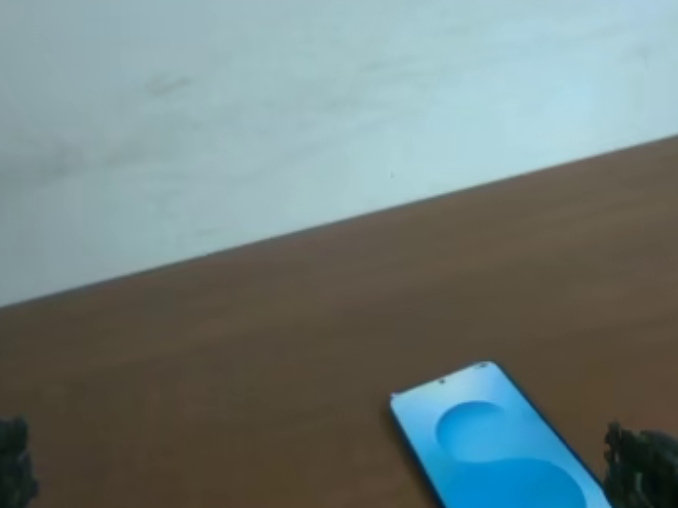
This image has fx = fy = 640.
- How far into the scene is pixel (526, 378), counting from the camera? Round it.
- ~0.40 meters
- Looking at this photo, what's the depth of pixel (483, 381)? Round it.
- ~0.39 meters
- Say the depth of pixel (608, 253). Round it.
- ~0.49 meters
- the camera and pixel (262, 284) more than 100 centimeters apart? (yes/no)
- No
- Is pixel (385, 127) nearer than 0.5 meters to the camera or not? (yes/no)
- No
